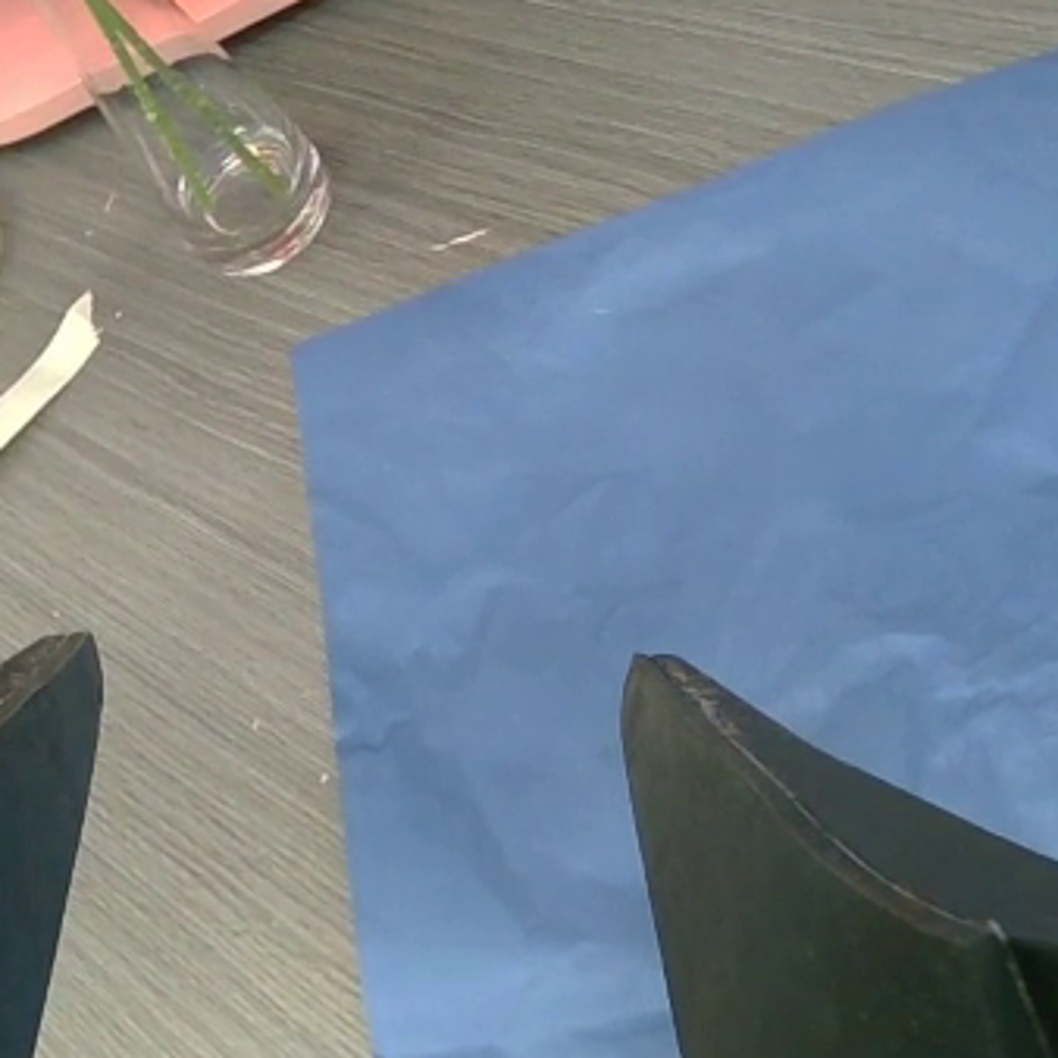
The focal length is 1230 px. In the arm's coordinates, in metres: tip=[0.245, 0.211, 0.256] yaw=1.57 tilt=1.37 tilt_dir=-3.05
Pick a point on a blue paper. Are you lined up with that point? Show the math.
Blue paper: at (953, 427)
Going straight down, the gripper lands at: (707, 958)
Offset right in the image ~ 0.093 m
Offset up in the image ~ 0.150 m
Image right, in the arm's axes = (cos(yaw), sin(yaw)) = (cos(1.57), sin(1.57)) = (0.001, 1.000)
Image up, in the arm's axes = (-sin(yaw), cos(yaw)) = (-1.000, 0.001)
Move = offset right * image right + offset up * image up = 0.093 * (0.001, 1.000) + 0.150 * (-1.000, 0.001) = (-0.150, 0.093) m
New position = tip + move = (0.245, 0.211) + (-0.150, 0.093) = (0.095, 0.304) m
Length of the move = sqrt((-0.150)**2 + 0.093**2) = 0.176 m
Lined up (within 0.02 m)? 0.176 >= 0.02, so no
